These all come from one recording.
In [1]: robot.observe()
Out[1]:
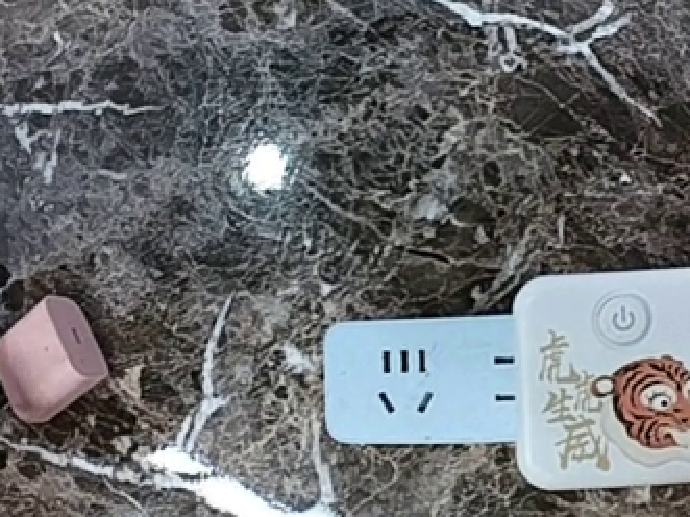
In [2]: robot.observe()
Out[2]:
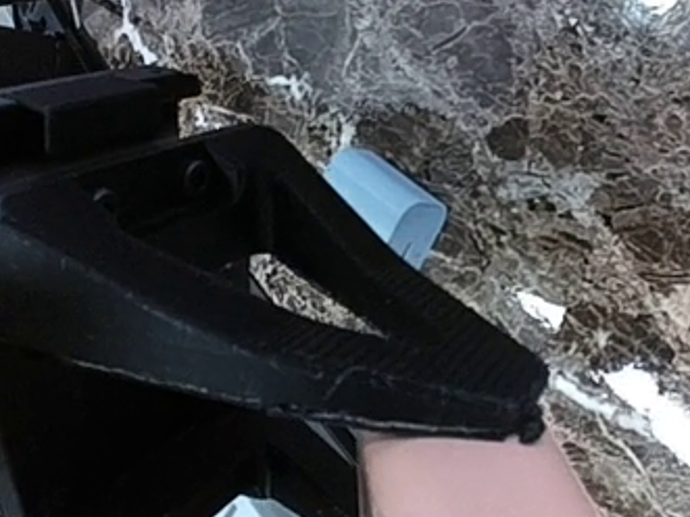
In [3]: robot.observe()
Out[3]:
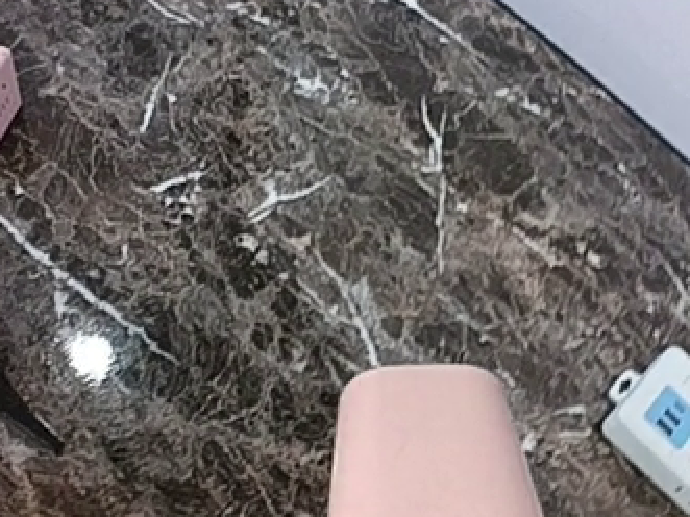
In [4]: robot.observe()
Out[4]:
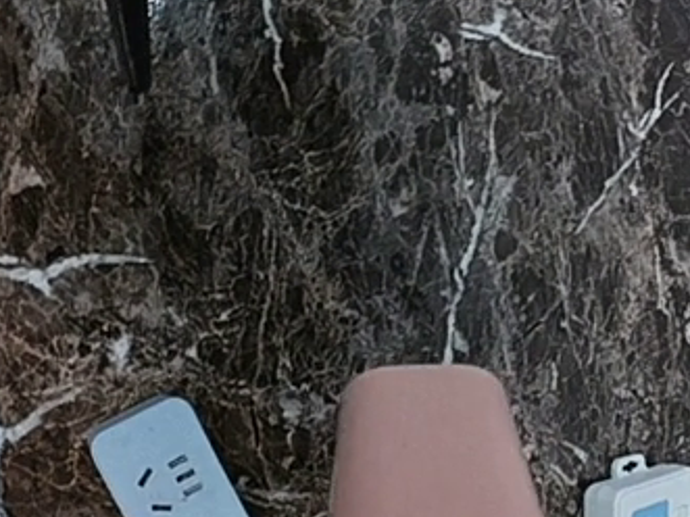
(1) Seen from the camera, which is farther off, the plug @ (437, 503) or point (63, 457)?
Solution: point (63, 457)
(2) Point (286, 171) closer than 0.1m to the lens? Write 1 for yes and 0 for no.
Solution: 0
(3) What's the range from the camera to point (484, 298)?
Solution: approximately 0.368m
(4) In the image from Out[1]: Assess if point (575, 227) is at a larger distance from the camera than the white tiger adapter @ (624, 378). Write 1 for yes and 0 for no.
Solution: 1
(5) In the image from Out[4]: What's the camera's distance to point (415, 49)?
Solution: approximately 0.361m
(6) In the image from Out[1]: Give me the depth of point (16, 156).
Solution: approximately 0.349m
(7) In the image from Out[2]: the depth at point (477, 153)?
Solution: approximately 0.256m
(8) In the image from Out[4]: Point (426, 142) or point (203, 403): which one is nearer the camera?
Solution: point (203, 403)
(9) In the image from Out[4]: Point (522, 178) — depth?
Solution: approximately 0.386m
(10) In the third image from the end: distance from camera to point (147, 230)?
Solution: approximately 0.115m
